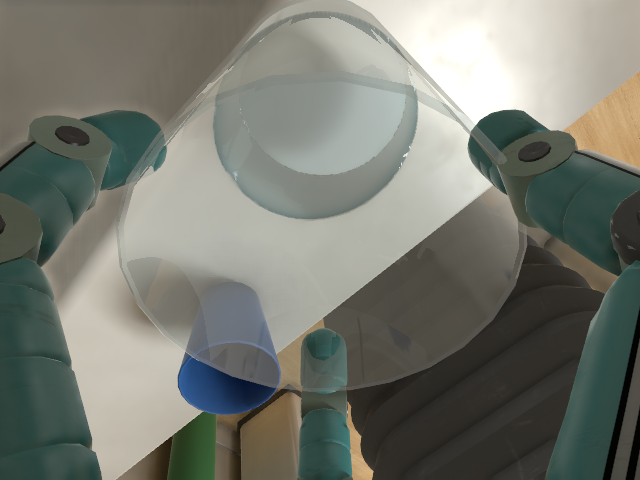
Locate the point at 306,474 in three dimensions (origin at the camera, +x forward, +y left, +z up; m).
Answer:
(0.132, 0.004, -0.073)

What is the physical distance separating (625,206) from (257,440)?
1.71 metres

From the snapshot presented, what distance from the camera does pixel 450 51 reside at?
0.923 feet

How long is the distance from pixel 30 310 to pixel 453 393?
1.304 feet

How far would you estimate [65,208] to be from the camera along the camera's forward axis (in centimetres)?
8.2

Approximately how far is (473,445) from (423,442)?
5.1cm

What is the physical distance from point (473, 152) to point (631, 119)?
5.409 ft

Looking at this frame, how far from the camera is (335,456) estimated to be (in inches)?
5.33

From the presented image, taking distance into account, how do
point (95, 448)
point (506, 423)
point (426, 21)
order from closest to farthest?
point (426, 21), point (506, 423), point (95, 448)

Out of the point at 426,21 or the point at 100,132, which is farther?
the point at 426,21

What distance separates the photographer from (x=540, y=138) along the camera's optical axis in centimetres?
9.6

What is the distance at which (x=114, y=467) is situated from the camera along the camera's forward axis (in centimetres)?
40.9

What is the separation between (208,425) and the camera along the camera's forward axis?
1392 millimetres

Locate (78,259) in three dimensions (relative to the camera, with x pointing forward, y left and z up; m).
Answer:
(0.303, 0.172, -0.014)

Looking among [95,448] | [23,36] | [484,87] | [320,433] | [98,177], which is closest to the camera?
[98,177]

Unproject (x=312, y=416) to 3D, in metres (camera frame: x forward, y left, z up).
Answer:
(0.147, 0.003, -0.061)

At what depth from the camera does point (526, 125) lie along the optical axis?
102 mm

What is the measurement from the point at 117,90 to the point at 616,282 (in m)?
0.27

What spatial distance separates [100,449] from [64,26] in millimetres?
357

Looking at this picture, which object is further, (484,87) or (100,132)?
(484,87)

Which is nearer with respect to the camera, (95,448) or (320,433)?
(320,433)

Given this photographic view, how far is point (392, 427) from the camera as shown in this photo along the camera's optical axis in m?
0.42

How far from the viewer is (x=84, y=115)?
0.26m
